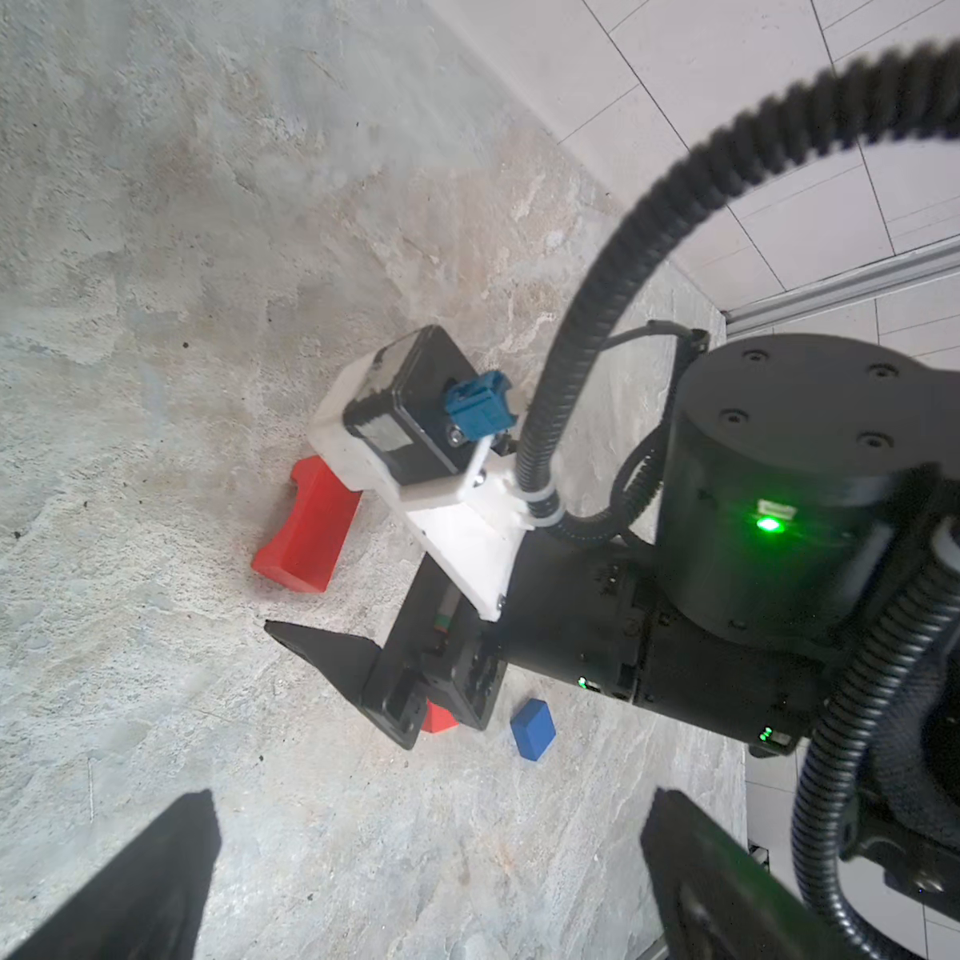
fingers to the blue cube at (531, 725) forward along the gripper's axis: 22.7 cm
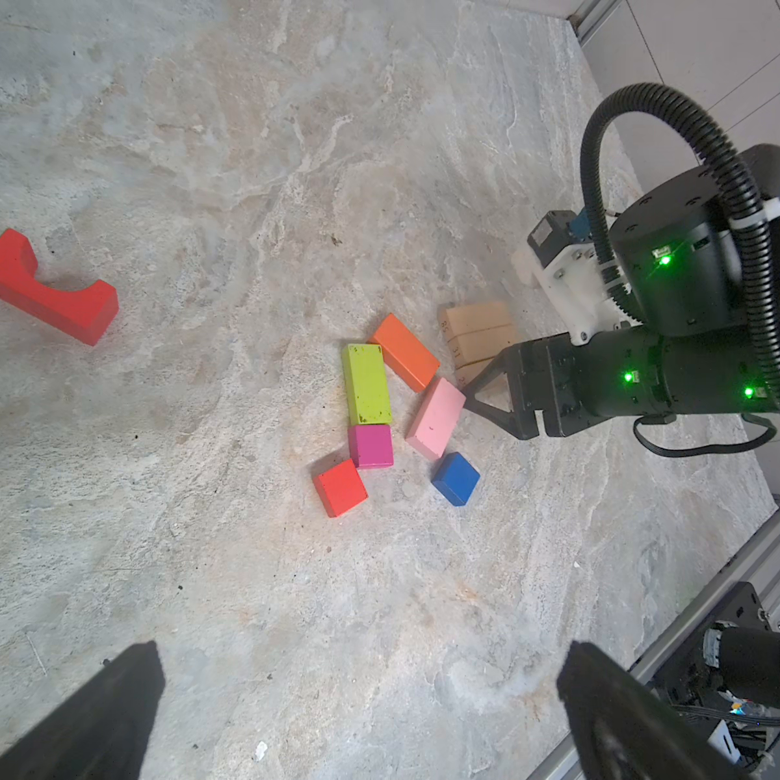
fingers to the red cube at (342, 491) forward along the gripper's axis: 19.2 cm
